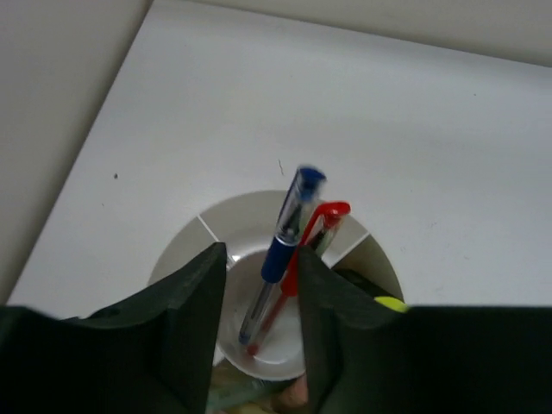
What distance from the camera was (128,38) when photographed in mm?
380

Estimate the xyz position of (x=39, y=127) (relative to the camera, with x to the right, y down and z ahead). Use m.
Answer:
(-0.198, -0.072, 0.283)

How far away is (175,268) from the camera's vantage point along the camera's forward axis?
197 millimetres

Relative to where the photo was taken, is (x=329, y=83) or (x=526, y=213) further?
(x=329, y=83)

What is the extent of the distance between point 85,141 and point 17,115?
70mm

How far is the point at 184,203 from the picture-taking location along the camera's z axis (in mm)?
306

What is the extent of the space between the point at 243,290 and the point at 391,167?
0.687 ft

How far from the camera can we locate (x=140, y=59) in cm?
36.3

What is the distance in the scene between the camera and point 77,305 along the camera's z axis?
274mm

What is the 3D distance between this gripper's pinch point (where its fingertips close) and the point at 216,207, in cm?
6.5

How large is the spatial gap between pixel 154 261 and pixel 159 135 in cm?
12.6

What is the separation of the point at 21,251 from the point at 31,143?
0.094 meters

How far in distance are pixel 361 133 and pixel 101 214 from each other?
0.845 feet

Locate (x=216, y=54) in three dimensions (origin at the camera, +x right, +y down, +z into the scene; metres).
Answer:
(-0.061, -0.172, 0.367)

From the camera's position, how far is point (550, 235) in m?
0.298

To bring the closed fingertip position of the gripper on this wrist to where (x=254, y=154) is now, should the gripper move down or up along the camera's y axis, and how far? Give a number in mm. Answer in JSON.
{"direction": "up", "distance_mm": 72}

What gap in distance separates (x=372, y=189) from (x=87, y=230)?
0.259m

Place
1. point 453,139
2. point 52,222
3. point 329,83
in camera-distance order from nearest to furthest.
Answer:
point 52,222
point 453,139
point 329,83

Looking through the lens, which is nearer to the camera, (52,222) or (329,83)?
(52,222)

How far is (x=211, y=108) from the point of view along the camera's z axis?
34.3cm

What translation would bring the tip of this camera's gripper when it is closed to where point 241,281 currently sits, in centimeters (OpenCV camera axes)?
(-1.0, 1.9, 2.6)

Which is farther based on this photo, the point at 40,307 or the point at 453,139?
the point at 453,139

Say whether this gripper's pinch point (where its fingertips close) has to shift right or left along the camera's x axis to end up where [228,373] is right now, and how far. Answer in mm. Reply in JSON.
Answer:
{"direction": "left", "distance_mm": 19}

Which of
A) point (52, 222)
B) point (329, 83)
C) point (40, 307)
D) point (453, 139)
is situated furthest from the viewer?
point (329, 83)

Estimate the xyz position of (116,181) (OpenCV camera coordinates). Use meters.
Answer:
(-0.145, -0.029, 0.313)

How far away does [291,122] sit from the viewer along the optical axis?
13.27 inches

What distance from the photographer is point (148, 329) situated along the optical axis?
0.060m
